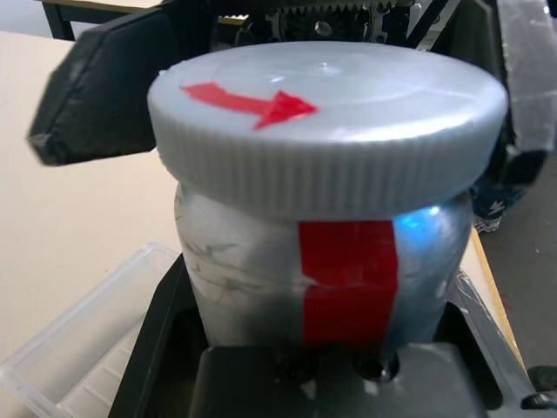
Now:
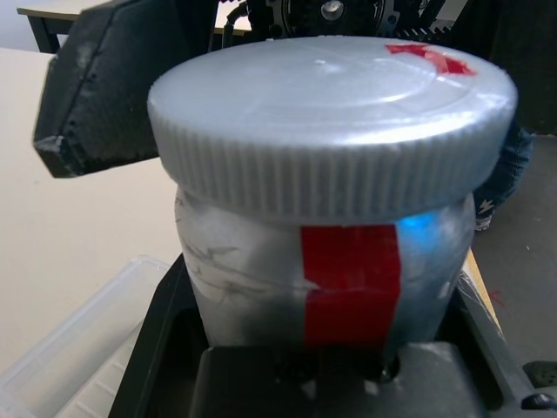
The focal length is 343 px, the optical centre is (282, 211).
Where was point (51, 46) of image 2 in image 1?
[64, 32]
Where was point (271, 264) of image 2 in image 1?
moved
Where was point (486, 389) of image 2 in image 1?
on the gripper
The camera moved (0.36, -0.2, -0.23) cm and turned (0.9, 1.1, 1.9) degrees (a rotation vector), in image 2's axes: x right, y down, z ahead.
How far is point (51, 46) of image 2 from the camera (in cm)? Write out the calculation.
In image 1: (64, 32)
Lens distortion: small
Corrected for the turn = (64, 32) rotated by (-0.9, -1.1, -1.9) degrees = (51, 44)
Disparity in y = 44 - 46 = -2 px, too small to triangulate
Depth ~ 128.0 cm
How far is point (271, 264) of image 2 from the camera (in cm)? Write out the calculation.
In image 1: it moved, so can't triangulate
Depth ~ 6.1 cm
